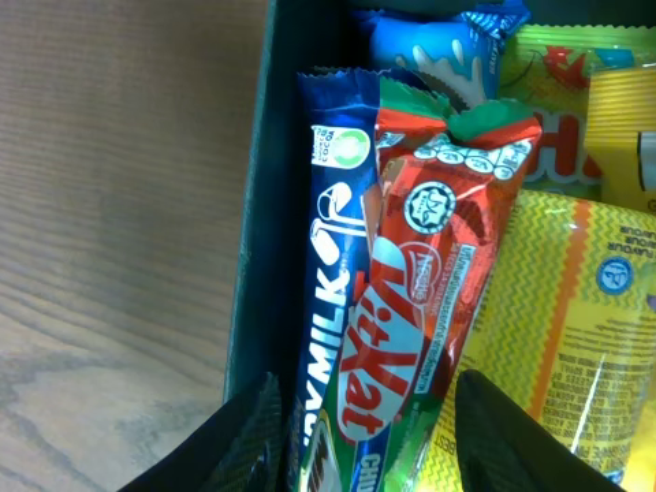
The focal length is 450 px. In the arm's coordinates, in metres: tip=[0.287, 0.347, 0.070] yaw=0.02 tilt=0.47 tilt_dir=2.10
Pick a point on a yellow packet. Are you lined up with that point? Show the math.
Yellow packet: at (570, 323)
Where the gripper would land: (364, 406)
Offset right in the image ≈ 0.040 m
Offset up in the image ≈ 0.020 m
Image right, in the arm's axes = (cos(yaw), sin(yaw)) = (cos(0.02), sin(0.02)) = (1.000, 0.020)
Image up, in the arm's axes = (-sin(yaw), cos(yaw)) = (-0.020, 1.000)
Move = offset right × image right + offset up × image up = 0.040 × (1.000, 0.020) + 0.020 × (-0.020, 1.000) = (0.040, 0.021) m
New position = tip + move = (0.287, 0.347) + (0.040, 0.021) = (0.327, 0.368) m
Distance to move = √(0.040² + 0.021²) = 0.045 m
Lined up (within 0.02 m)? 0.045 ≥ 0.02, so no
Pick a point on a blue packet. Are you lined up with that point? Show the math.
Blue packet: at (448, 48)
Where the gripper would land: (364, 406)
Offset right in the image ≈ 0.015 m
Offset up in the image ≈ 0.089 m
Image right, in the arm's axes = (cos(yaw), sin(yaw)) = (cos(0.02), sin(0.02)) = (1.000, 0.020)
Image up, in the arm's axes = (-sin(yaw), cos(yaw)) = (-0.020, 1.000)
Move = offset right × image right + offset up × image up = 0.015 × (1.000, 0.020) + 0.089 × (-0.020, 1.000) = (0.013, 0.089) m
New position = tip + move = (0.287, 0.347) + (0.013, 0.089) = (0.300, 0.436) m
Distance to move = √(0.013² + 0.089²) = 0.090 m
Lined up (within 0.02 m)? 0.090 ≥ 0.02, so no
